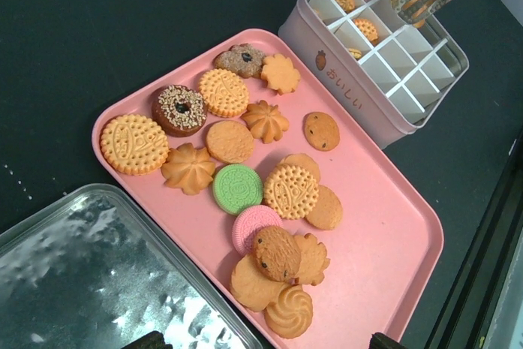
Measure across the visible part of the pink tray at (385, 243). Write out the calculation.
Actual span ≈ 30.6 cm
Edges: (166, 75), (403, 330)
Span in pixels = √((403 - 166)² + (330 - 75)²) = 348 px
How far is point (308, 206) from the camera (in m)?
0.279
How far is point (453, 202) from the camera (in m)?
0.392
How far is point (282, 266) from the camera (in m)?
0.247
